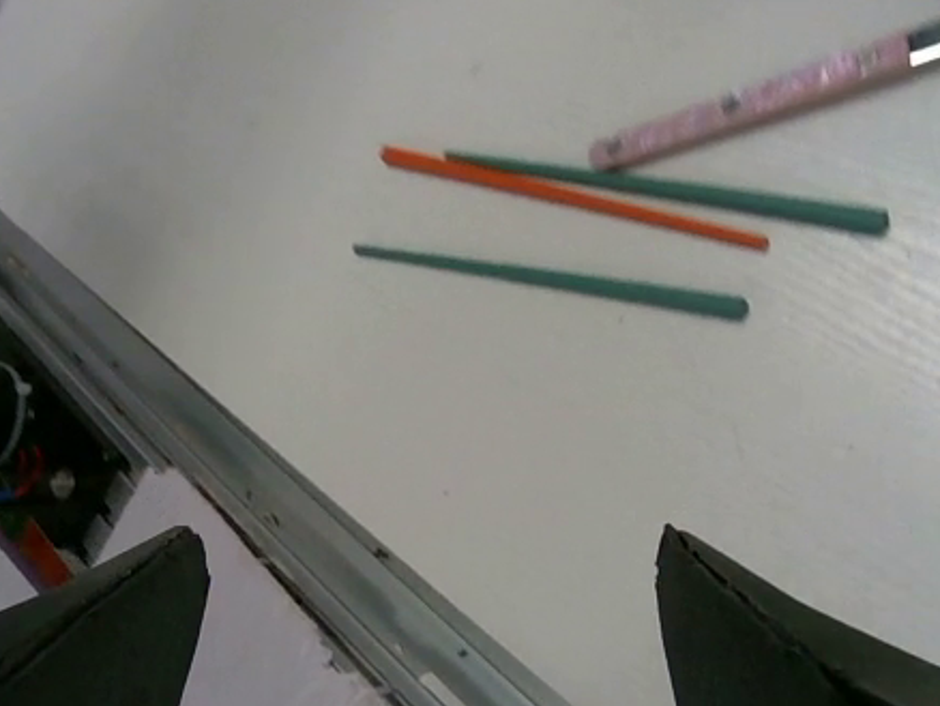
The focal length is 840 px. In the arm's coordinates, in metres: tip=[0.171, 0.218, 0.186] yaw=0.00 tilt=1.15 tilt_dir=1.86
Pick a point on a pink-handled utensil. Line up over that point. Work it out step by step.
Pink-handled utensil: at (777, 93)
Spot straight below the gripper: (712, 578)
Gap right in the image ≈ 0.035 m
Gap up in the image ≈ 0.169 m
Image right, in the arm's axes = (cos(yaw), sin(yaw)) = (cos(0.00), sin(0.00)) = (1.000, 0.000)
Image up, in the arm's axes = (-sin(yaw), cos(yaw)) = (0.000, 1.000)
Move = gap right * image right + gap up * image up = 0.035 * (1.000, 0.000) + 0.169 * (0.000, 1.000) = (0.035, 0.169) m
New position = tip + move = (0.171, 0.218) + (0.035, 0.169) = (0.206, 0.387) m
Length of the move = sqrt(0.035^2 + 0.169^2) = 0.173 m
Lined up to begin with (within 0.02 m)? 0.173 >= 0.02, so no
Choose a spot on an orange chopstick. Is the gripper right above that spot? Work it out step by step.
Orange chopstick: at (571, 198)
Spot straight below the gripper: (712, 578)
Gap right in the image ≈ -0.047 m
Gap up in the image ≈ 0.151 m
Image right, in the arm's axes = (cos(yaw), sin(yaw)) = (cos(0.00), sin(0.00)) = (1.000, 0.000)
Image up, in the arm's axes = (-sin(yaw), cos(yaw)) = (0.000, 1.000)
Move = gap right * image right + gap up * image up = -0.047 * (1.000, 0.000) + 0.151 * (0.000, 1.000) = (-0.047, 0.151) m
New position = tip + move = (0.171, 0.218) + (-0.047, 0.151) = (0.124, 0.369) m
Length of the move = sqrt((-0.047)^2 + 0.151^2) = 0.158 m
Lined up (within 0.02 m)? 0.158 >= 0.02, so no
